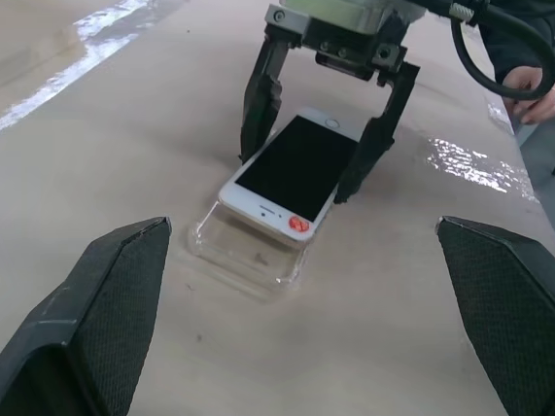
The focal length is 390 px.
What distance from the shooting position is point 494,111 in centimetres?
36.7

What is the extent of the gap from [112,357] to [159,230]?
1.34 inches

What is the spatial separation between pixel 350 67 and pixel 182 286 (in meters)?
0.145

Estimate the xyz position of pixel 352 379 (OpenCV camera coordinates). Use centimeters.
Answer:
(3.1, 7.1, 15.8)

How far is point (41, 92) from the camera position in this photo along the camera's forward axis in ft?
0.818

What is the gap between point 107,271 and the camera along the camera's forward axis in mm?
66

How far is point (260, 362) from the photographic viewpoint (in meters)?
0.157

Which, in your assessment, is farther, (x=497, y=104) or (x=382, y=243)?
(x=497, y=104)

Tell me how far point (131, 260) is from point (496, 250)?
72 millimetres

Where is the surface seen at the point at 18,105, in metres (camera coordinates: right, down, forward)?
(-0.163, -0.065, 0.237)

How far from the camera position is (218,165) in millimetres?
238

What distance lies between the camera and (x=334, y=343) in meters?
0.169

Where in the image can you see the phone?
[290, 170]

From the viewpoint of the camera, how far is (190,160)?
0.773ft

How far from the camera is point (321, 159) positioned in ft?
0.790

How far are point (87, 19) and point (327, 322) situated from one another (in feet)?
1.035

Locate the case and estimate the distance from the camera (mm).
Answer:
(246,257), 194 mm

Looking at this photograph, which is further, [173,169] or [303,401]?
[173,169]

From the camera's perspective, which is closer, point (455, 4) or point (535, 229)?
point (455, 4)
